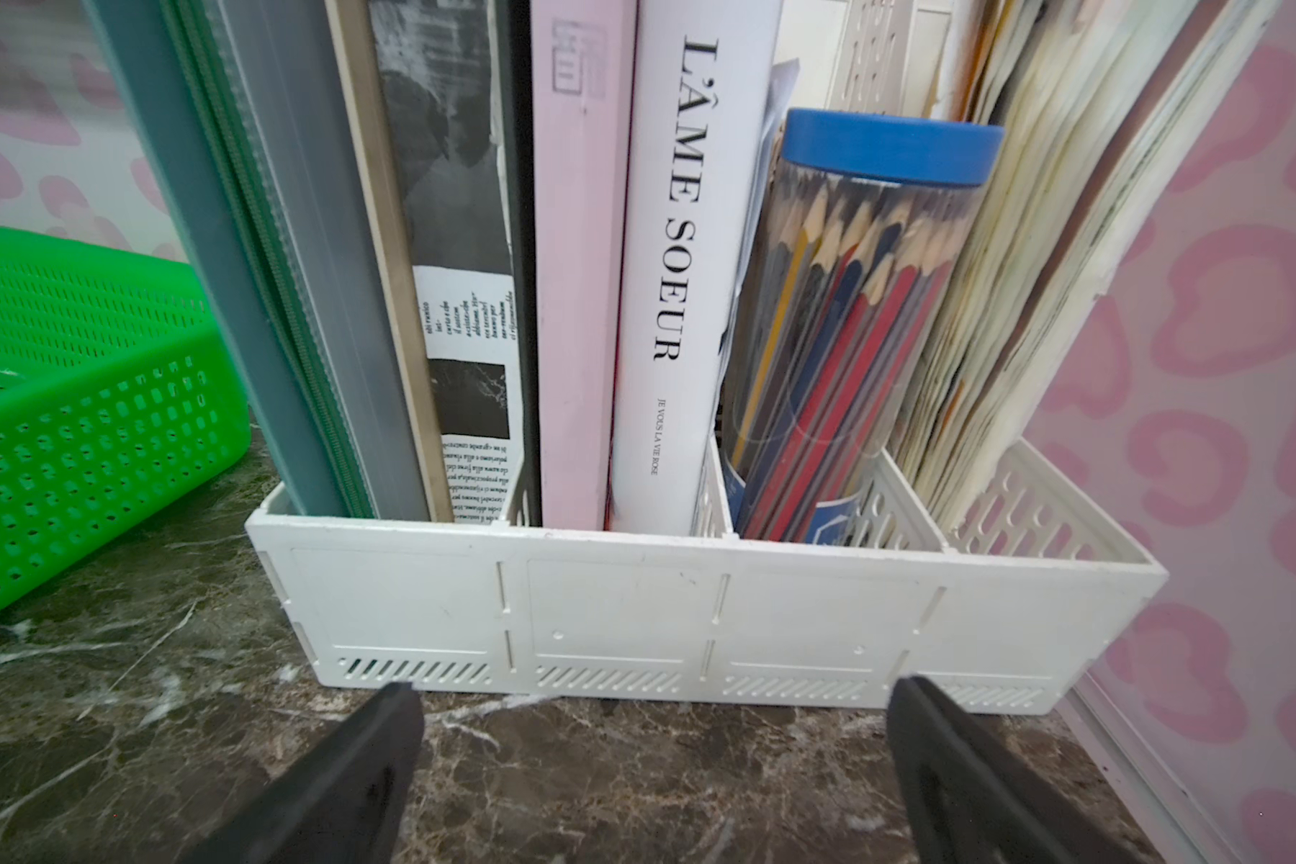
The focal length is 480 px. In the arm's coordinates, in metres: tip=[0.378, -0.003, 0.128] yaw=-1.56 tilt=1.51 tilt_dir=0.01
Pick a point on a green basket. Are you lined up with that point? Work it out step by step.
Green basket: at (104, 403)
Spot straight below the gripper: below the image
Gap right in the image: about -0.252 m
Gap up in the image: about 0.139 m
Image right, in the arm's axes = (cos(yaw), sin(yaw)) = (cos(-1.56), sin(-1.56)) = (0.011, -1.000)
Image up, in the arm's axes = (-sin(yaw), cos(yaw)) = (1.000, 0.011)
Move = gap right * image right + gap up * image up = -0.252 * (0.011, -1.000) + 0.139 * (1.000, 0.011) = (0.136, 0.254) m
Target = tip + move = (0.378, -0.003) + (0.136, 0.254) = (0.514, 0.251) m
Distance to move = sqrt(0.136^2 + 0.254^2) = 0.288 m
Lined up (within 0.02 m)? 0.288 >= 0.02, so no
